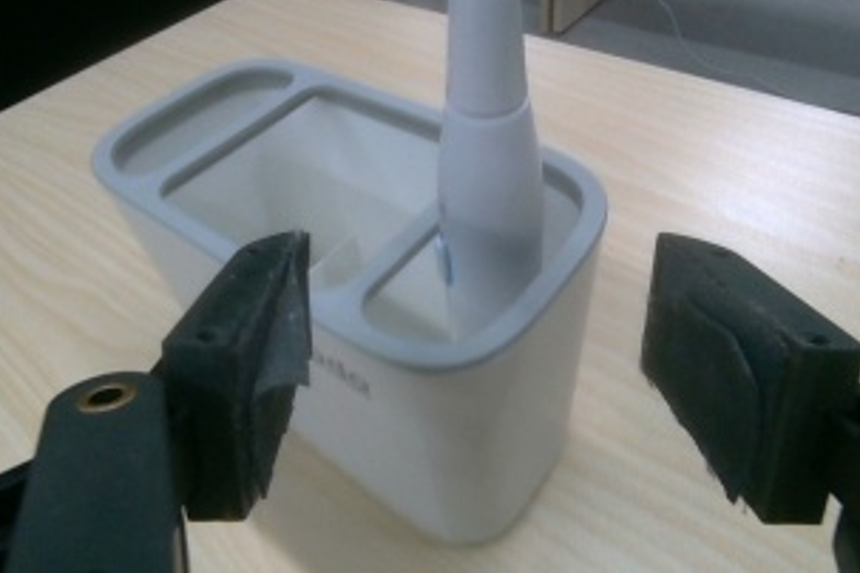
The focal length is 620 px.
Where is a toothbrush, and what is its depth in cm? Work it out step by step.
Pixel: (492, 182)
Edge pixels: (444, 114), (532, 114)
Span in pixels = 532 − 444 = 88 px
True span ≈ 1.8 cm
Depth = focal length × true span / span in pixels = 620 × 1.8 / 88 = 12.7 cm
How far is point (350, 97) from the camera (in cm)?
20.3
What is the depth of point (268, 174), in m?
0.216
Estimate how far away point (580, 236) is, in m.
0.144
